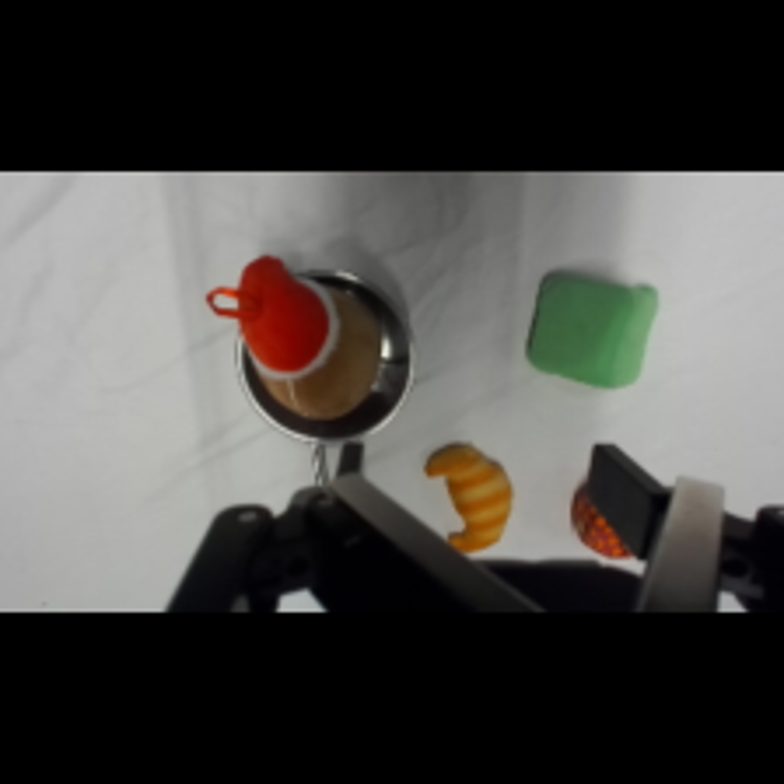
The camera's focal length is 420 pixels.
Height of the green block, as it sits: 2 inches
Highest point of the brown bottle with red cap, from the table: 4 inches
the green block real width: 3 inches
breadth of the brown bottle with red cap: 3 inches
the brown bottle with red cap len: 5 inches
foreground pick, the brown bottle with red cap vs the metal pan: the brown bottle with red cap
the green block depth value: 13 inches
